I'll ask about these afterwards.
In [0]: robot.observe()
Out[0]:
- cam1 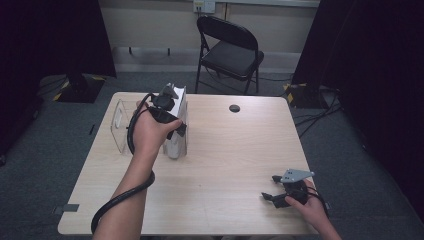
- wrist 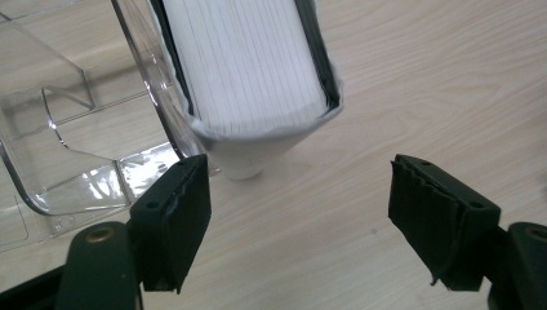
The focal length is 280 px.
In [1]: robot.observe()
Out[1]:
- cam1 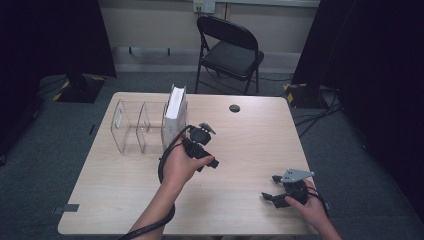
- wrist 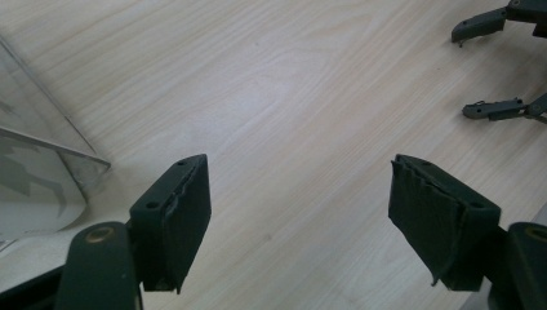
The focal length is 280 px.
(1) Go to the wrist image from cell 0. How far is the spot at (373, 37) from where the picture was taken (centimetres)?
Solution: 30.8
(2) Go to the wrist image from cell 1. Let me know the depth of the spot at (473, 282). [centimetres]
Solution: 7.1
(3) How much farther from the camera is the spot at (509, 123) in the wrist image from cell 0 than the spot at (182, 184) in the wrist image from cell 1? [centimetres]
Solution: 23.4
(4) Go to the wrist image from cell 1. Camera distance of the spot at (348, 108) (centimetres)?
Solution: 24.6
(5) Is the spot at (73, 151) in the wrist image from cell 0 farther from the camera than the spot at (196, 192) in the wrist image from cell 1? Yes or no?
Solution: Yes.
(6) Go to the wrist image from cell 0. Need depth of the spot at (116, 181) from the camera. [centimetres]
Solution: 26.3
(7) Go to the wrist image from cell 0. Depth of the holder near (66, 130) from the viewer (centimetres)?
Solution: 26.3
